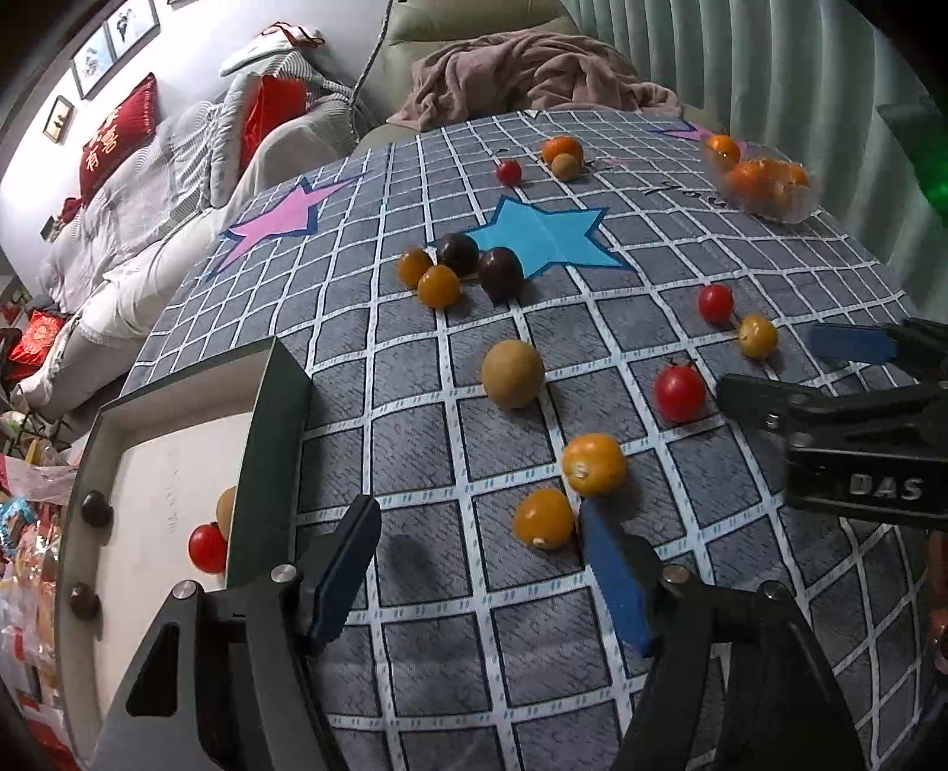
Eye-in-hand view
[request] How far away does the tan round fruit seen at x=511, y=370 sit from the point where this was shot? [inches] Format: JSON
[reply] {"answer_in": 5}
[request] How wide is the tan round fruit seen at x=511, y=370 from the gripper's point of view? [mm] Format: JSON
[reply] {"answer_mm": 25}
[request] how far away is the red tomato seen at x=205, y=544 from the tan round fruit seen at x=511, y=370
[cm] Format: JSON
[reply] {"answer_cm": 15}
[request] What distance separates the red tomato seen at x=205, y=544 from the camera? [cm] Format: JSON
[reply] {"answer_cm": 11}
